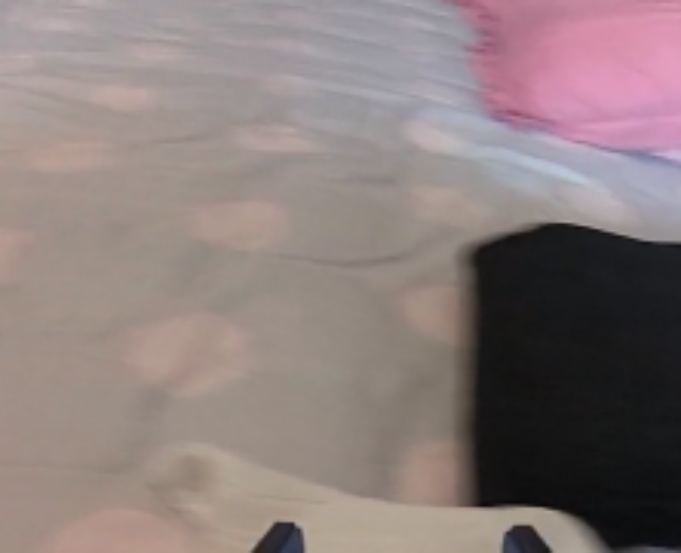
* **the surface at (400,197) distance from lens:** 53.8 cm.
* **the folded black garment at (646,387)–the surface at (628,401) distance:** 1.3 cm.
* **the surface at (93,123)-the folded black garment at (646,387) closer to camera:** The folded black garment at (646,387).
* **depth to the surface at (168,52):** 68.1 cm.
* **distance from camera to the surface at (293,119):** 60.7 cm.
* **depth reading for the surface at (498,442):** 33.5 cm.
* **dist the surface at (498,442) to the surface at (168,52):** 52.7 cm.
